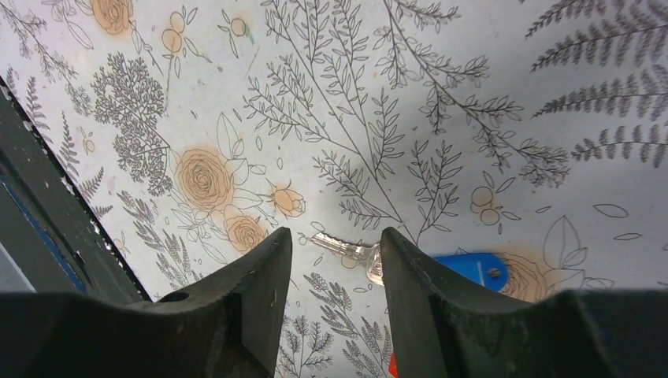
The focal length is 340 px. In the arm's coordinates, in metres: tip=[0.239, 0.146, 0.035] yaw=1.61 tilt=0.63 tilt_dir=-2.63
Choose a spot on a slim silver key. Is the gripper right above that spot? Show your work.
Slim silver key: at (345, 247)
Spot straight below the gripper: (354, 210)
Gap right in the picture ≈ -0.005 m
Gap up in the picture ≈ -0.023 m
Picture right, in the arm's axes = (cos(yaw), sin(yaw)) = (cos(1.61), sin(1.61)) = (-0.039, 0.999)
Picture up, in the arm's axes = (-sin(yaw), cos(yaw)) = (-0.999, -0.039)
Move = gap right × picture right + gap up × picture up = -0.005 × (-0.039, 0.999) + (-0.023) × (-0.999, -0.039) = (0.023, -0.004) m
New position = tip + move = (0.239, 0.146) + (0.023, -0.004) = (0.262, 0.142) m
Length of the move = √(0.023² + (-0.004)²) = 0.023 m
Lined up (within 0.02 m)? 0.023 ≥ 0.02, so no
